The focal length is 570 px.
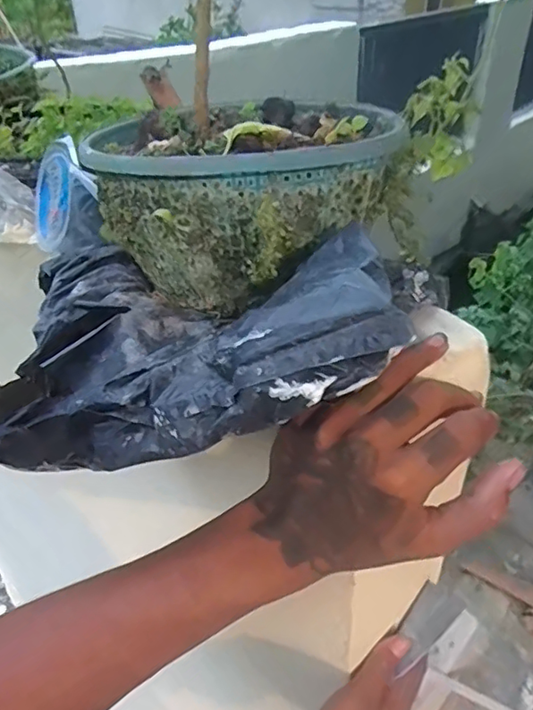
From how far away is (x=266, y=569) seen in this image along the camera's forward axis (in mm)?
294

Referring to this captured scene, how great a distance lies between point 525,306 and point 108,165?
140.5 cm

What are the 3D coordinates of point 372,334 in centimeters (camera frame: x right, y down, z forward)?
(4.0, -0.8, 21.5)

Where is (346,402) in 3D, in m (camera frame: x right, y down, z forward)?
(0.038, 0.023, 0.271)

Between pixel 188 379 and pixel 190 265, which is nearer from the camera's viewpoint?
pixel 188 379

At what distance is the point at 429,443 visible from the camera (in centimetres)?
25.6

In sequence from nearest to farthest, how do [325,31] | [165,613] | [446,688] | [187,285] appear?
[165,613] → [187,285] → [446,688] → [325,31]

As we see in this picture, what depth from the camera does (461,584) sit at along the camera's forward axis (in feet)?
4.694

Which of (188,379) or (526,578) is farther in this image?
(526,578)

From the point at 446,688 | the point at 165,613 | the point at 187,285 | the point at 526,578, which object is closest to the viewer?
the point at 165,613

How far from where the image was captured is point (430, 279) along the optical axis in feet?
1.171

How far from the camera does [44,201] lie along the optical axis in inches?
16.42

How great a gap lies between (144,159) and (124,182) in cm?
2.7

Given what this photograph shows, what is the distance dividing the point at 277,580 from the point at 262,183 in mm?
203

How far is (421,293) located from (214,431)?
0.174 metres

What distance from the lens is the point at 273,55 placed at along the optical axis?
1646 mm

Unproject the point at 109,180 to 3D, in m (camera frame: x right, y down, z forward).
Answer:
(-0.083, -0.092, 0.298)

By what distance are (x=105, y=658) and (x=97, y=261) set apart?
0.241 metres

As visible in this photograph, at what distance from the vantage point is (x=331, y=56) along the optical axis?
1.899 m

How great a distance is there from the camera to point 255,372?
0.747 ft

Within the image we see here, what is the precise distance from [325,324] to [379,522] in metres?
0.101

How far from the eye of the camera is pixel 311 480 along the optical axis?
0.273m

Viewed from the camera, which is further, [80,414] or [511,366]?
[511,366]
